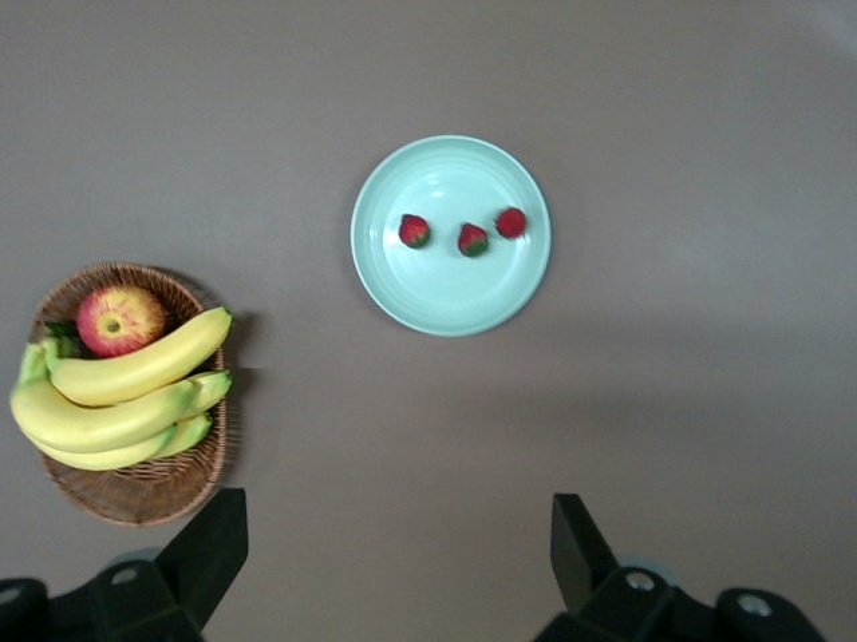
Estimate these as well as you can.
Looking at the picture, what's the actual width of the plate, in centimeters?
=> 20.1 centimetres.
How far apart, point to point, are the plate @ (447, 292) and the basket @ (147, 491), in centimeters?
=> 39.7 centimetres.
